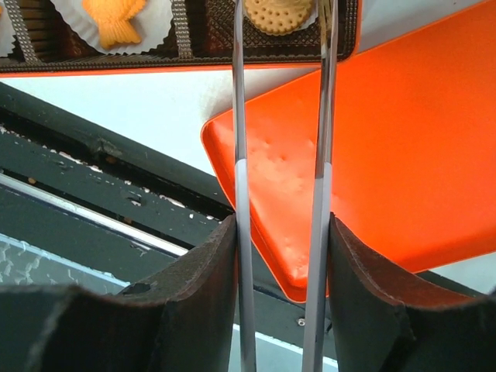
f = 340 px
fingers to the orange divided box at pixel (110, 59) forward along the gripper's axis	0.126 m.
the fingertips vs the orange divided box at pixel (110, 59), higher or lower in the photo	Lower.
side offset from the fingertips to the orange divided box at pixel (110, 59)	Left by 0.117 m.
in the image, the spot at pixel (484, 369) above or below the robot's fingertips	Below.
